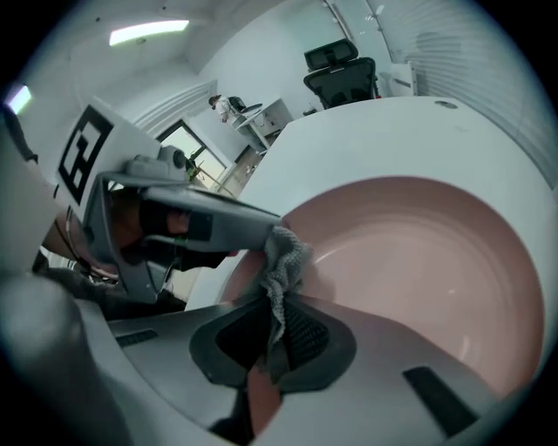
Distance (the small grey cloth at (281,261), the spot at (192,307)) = 183 millimeters
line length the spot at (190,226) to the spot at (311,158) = 224 millimeters
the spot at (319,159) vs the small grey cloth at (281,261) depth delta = 94 millimeters
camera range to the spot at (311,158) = 217 millimeters
